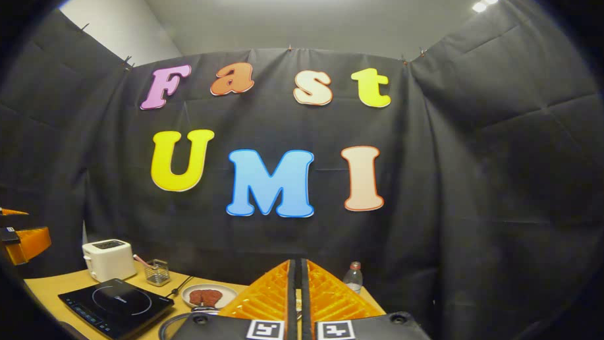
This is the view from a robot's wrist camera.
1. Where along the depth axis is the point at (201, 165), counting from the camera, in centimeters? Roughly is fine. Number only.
85
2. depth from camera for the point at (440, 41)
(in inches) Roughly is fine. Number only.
27
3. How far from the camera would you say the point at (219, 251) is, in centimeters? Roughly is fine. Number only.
79
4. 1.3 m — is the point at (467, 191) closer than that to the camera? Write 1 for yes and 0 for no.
1
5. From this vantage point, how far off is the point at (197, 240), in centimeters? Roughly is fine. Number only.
79
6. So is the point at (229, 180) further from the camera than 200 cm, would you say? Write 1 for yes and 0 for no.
0
